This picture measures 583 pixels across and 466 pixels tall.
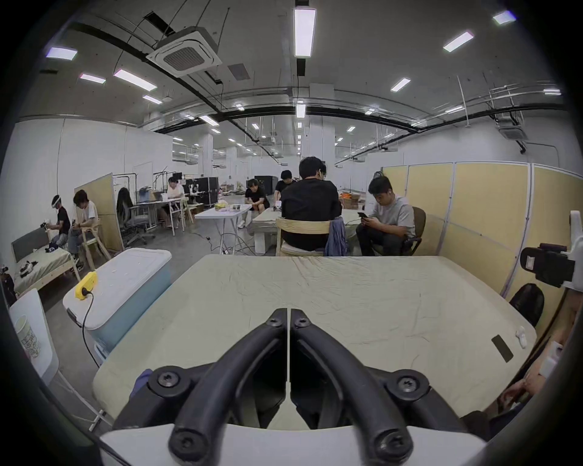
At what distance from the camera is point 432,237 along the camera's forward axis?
1.634m

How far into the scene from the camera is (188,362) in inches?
15.06

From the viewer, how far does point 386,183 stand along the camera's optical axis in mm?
1368

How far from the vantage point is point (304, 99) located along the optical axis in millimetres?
5284

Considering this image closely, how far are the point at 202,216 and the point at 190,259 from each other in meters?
1.045

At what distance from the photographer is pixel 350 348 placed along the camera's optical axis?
0.477 m

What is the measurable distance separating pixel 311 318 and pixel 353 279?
15.16 inches

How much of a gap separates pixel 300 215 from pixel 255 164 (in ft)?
23.921

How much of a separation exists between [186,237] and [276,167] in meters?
5.713

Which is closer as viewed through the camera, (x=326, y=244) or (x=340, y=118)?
(x=326, y=244)

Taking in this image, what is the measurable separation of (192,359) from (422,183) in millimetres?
2760

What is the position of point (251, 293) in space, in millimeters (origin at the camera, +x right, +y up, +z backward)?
(-190, -283, -774)

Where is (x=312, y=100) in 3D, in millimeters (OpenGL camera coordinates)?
(808, 5081, -5297)

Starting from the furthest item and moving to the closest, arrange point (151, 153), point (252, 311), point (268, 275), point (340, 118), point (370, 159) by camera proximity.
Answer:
point (340, 118) → point (151, 153) → point (370, 159) → point (268, 275) → point (252, 311)

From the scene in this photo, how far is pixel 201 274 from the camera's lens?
89.6cm

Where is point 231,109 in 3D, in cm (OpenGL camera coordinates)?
(-232.9, 484.2, -533.9)

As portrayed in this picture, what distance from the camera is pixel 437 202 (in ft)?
5.070

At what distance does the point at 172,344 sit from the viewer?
431 millimetres

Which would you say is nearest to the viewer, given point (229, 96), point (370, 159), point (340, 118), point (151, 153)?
point (370, 159)

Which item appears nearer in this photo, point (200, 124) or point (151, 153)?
point (151, 153)

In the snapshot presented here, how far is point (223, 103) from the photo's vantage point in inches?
203.08

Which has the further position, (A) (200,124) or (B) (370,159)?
(A) (200,124)

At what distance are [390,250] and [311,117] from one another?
641.6cm
